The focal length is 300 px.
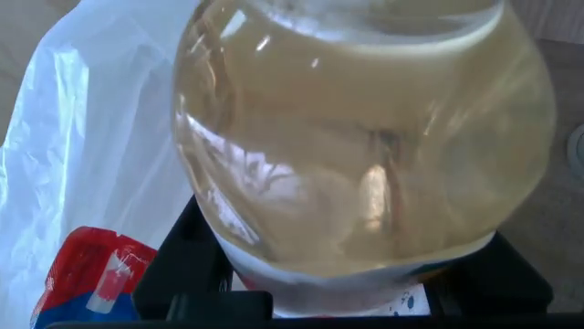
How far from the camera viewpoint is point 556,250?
17.8 cm

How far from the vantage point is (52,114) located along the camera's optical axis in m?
0.145

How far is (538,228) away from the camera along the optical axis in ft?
0.611

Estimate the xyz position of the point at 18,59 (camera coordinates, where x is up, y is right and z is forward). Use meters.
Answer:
(0.142, -0.370, 0.400)

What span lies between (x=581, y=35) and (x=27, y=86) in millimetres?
335

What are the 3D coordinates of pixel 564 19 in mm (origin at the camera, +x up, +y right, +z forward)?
(100, 190, 205)

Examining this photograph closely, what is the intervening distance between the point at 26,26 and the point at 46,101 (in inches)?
14.67

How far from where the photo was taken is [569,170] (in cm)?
19.4

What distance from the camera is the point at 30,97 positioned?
0.135 m

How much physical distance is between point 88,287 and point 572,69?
0.338 m

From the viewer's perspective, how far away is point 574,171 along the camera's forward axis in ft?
0.633

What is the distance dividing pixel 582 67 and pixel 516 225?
0.136 metres

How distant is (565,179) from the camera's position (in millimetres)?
193

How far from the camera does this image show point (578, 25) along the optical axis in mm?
202

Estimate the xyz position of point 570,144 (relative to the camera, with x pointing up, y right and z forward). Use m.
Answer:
(0.013, 0.190, 0.200)

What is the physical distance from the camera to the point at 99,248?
12.8cm
